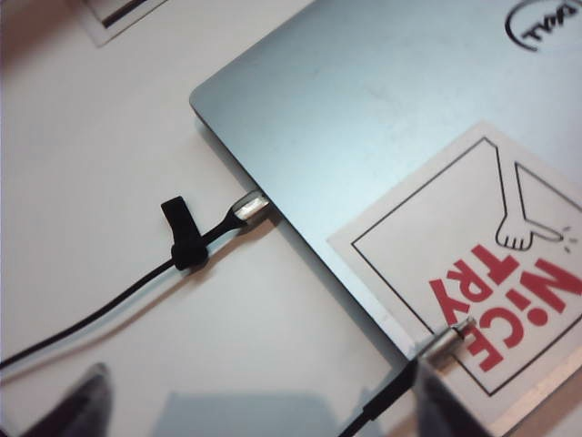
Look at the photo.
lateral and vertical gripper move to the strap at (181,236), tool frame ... 0.05 meters left; 0.04 meters down
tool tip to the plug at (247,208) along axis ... 0.12 meters
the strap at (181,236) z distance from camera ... 0.22 meters
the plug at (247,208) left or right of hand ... Left
